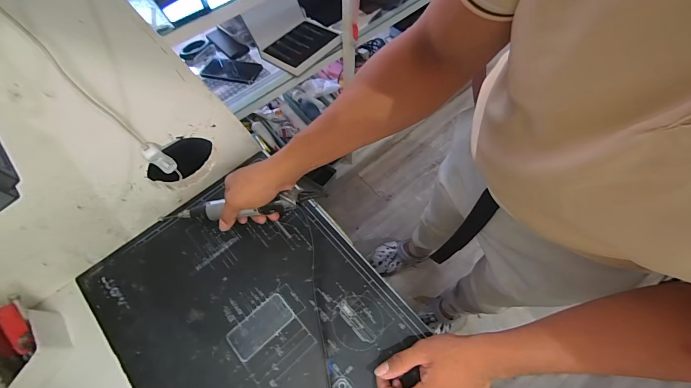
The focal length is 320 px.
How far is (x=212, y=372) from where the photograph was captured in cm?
42.4

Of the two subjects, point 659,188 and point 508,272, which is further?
point 508,272

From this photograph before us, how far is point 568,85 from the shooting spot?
0.220 m

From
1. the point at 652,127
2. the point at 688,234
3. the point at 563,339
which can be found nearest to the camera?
the point at 652,127

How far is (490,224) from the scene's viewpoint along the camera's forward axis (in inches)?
20.82

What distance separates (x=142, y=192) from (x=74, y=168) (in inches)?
3.83

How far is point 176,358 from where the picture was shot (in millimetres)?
427

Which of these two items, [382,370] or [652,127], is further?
[382,370]

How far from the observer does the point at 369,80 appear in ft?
1.210

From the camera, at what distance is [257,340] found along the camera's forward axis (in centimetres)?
44.2

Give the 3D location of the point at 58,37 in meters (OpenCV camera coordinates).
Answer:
(-0.240, -0.131, 0.268)

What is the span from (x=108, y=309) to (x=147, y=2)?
549 mm

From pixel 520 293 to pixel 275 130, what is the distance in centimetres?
84.7

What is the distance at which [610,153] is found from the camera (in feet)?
0.688

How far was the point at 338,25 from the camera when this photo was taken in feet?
3.187

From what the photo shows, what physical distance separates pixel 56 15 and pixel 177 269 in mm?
339

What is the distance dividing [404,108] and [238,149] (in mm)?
287

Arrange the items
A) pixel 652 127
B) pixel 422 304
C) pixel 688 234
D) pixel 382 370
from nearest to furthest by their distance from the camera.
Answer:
pixel 652 127
pixel 688 234
pixel 382 370
pixel 422 304

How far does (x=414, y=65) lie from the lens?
345mm

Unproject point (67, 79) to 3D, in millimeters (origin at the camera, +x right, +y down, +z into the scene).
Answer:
(-252, -104, 291)

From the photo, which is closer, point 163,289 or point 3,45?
point 3,45

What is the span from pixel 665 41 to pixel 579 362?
1.067ft

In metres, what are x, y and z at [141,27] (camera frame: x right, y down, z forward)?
(-0.195, -0.159, 0.307)
